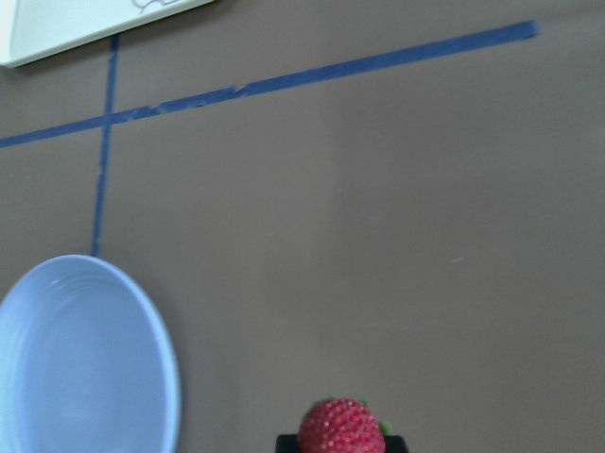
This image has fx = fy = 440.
**Pixel column 471, row 440 or pixel column 215, row 58: which one is farther away from the camera?**
pixel column 215, row 58

**distance from pixel column 246, row 287 to pixel column 550, row 69?**
21.6 centimeters

**How far is pixel column 550, row 69 from where the picture was taken?**
23.0 centimeters

**What is the distance between the camera and pixel column 83, row 132?**
38.3 centimeters

**Please tell me the depth of pixel column 246, row 287 as seen from the camera.**
28.6 centimeters

**Could you estimate how far pixel column 257, row 401 is from the camera?**
26.8 centimeters

**Along the viewing direction, how far away is pixel column 515, row 260?**
22.2 centimeters

